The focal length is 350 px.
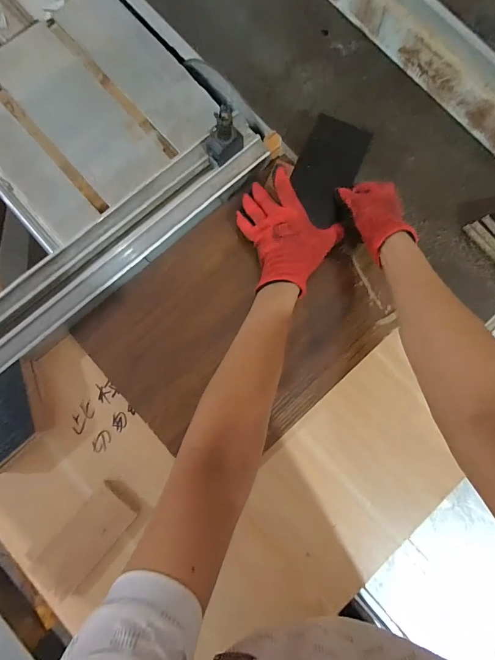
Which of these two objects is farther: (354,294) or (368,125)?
(368,125)

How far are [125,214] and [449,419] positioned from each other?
0.480m

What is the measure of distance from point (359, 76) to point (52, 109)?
529 mm

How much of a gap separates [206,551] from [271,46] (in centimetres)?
77.9

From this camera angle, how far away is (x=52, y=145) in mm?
580

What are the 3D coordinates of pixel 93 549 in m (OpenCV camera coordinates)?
(-0.212, 0.301, 0.483)

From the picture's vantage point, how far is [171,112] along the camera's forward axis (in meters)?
0.608

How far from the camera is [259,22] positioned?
25.47 inches

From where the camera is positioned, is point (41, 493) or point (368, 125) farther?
point (368, 125)

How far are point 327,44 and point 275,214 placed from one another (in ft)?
1.251

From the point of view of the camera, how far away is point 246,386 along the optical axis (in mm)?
371

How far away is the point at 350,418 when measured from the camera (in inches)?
20.40

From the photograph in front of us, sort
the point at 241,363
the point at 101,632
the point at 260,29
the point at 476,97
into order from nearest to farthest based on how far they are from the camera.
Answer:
1. the point at 101,632
2. the point at 241,363
3. the point at 476,97
4. the point at 260,29

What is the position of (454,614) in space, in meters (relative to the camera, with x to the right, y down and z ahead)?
(0.295, 0.404, 0.500)

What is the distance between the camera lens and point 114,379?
520 mm

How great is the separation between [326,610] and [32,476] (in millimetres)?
452

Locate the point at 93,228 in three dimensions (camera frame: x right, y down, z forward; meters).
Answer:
(-0.218, -0.145, 0.501)

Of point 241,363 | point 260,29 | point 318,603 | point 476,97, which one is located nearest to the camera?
point 241,363

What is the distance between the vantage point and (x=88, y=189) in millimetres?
581

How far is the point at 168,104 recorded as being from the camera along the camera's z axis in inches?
23.97

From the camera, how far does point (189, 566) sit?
25.9 centimetres

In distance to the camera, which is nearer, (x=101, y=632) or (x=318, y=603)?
(x=101, y=632)

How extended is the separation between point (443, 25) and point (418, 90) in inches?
3.64
